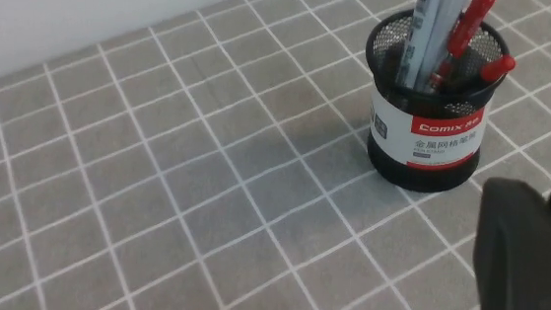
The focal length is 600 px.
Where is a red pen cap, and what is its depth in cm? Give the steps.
Pixel: (492, 71)
Edge pixels: (481, 77), (514, 60)
Apparent size = sqrt((514 - 481)^2 + (77 - 60)^2) = 37 px
Real size ≈ 2.1 cm
Depth = focal length * real size / apparent size = 600 * 2.1 / 37 = 34.1 cm
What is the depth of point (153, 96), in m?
0.515
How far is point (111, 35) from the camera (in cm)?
57.3
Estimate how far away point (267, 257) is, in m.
0.395
